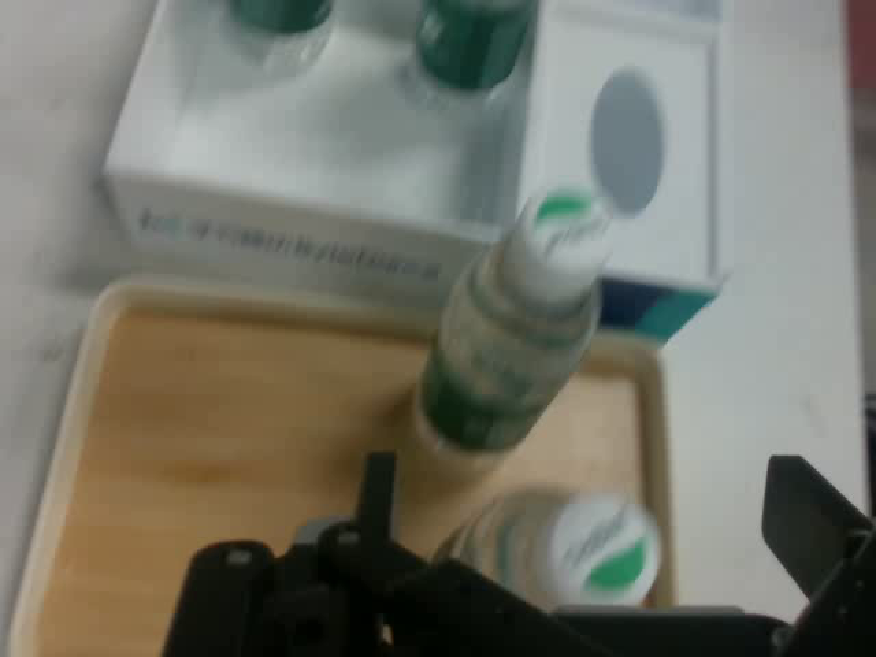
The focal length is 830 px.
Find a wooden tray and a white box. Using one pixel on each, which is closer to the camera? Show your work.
Wooden tray: at (207, 438), depth ≈ 41.2 cm
White box: at (412, 179), depth ≈ 48.6 cm
Comparison: 41.2 < 48.6
Closer to the camera: wooden tray
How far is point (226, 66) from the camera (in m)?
0.495
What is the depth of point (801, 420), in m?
0.470
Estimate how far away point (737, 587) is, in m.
0.425
